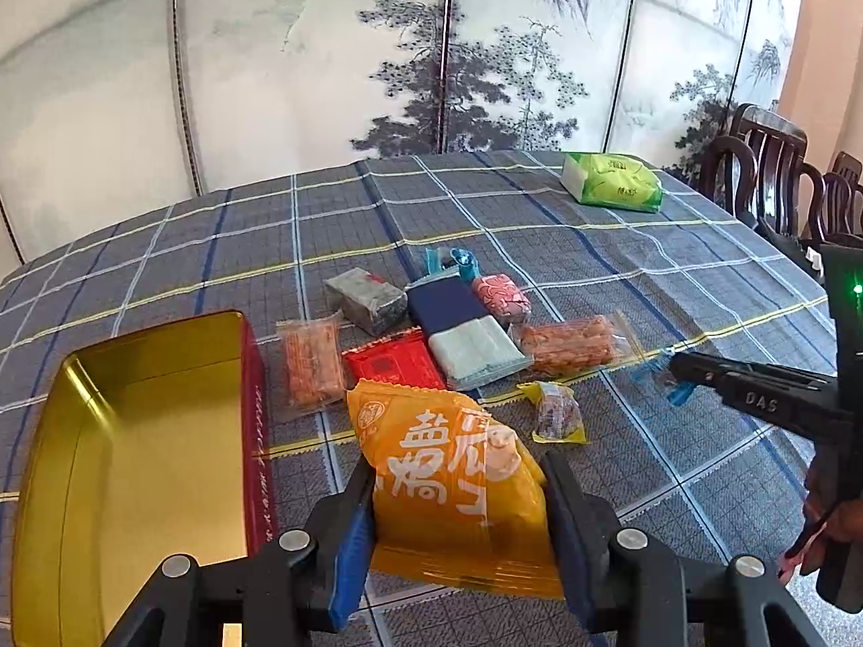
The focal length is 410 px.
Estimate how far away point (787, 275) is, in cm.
48.2
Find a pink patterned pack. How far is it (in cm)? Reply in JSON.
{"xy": [500, 295], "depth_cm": 33.0}
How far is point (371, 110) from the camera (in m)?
0.676
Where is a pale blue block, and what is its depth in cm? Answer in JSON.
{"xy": [477, 347], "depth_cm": 29.5}
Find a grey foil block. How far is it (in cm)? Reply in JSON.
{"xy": [367, 297], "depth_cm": 31.4}
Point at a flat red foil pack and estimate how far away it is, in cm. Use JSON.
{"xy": [393, 363], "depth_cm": 28.6}
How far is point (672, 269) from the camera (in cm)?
44.1
